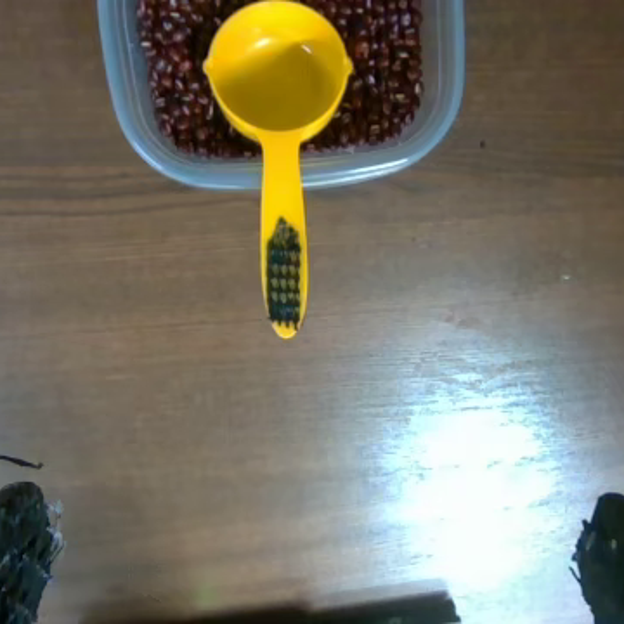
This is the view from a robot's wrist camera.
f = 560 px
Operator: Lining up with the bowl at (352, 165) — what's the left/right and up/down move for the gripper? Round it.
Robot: 1 cm right / 2 cm up
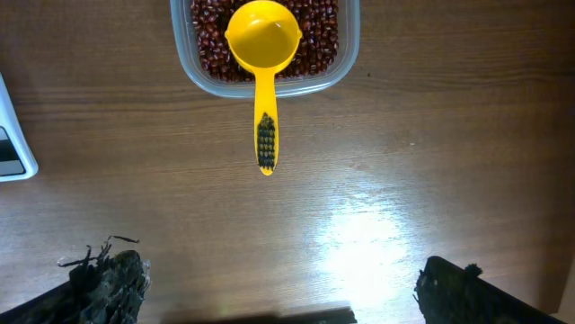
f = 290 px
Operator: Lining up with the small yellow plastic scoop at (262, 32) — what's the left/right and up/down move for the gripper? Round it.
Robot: 2 cm left / 7 cm up
